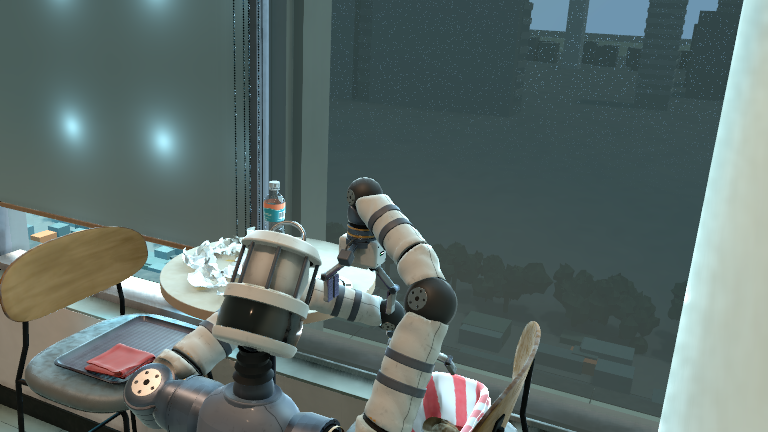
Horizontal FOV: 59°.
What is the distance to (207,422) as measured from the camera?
3.737ft

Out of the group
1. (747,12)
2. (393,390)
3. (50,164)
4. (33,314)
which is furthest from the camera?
(50,164)

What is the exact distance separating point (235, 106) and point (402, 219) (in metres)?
1.17

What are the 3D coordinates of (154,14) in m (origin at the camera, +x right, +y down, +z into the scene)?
(-0.777, -0.682, 2.275)

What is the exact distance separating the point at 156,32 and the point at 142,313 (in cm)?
109.5

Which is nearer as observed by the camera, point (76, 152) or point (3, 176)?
point (76, 152)

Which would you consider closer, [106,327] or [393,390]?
[393,390]

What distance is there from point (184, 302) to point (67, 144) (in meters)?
1.28

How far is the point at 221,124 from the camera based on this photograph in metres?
2.27

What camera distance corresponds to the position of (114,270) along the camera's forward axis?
7.599 ft

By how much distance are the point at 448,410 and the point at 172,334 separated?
0.99m

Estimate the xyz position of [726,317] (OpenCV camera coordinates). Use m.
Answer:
(0.296, 0.088, 0.581)

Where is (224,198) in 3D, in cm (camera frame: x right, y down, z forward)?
(-55.7, -6.1, 234.6)

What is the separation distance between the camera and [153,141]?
2419mm

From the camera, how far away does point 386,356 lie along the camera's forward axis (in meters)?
1.11

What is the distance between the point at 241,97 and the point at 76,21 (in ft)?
2.46

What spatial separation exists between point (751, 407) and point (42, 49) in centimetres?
273.6

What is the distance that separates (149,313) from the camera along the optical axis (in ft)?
8.76

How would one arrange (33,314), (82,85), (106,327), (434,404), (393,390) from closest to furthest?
(393,390) < (434,404) < (33,314) < (106,327) < (82,85)

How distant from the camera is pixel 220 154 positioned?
2.31 m

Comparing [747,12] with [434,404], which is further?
[434,404]

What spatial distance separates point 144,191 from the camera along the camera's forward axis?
8.198 feet

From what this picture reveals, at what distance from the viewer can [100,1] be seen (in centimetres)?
236.2
